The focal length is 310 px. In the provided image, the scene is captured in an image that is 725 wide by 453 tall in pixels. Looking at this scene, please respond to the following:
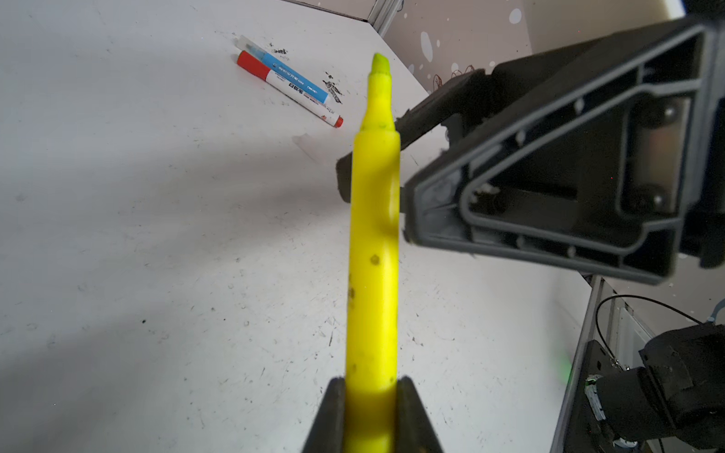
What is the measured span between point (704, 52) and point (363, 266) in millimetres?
97

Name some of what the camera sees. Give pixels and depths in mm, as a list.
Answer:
- blue pen [286, 71]: 405 mm
- yellow pen [373, 256]: 91 mm

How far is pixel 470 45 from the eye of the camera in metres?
0.64

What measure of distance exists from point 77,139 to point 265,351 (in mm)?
207

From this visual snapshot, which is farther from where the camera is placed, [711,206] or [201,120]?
[201,120]

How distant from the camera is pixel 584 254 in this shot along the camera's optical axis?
0.09 m

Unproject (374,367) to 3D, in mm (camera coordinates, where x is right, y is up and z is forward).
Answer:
(3, -36, 87)

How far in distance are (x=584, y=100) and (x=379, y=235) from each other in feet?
0.20

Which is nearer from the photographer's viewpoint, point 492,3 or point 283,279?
point 283,279

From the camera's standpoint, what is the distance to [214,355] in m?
0.21

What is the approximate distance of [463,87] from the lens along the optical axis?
0.426ft

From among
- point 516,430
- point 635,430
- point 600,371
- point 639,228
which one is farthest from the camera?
point 600,371

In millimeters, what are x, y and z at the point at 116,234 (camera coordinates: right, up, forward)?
(-169, -4, 217)

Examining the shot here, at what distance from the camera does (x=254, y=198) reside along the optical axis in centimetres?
29.0

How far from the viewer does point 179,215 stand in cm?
24.6

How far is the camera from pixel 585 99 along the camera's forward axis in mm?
75

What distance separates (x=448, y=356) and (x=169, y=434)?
23.2 centimetres

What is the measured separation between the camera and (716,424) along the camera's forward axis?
0.879 feet
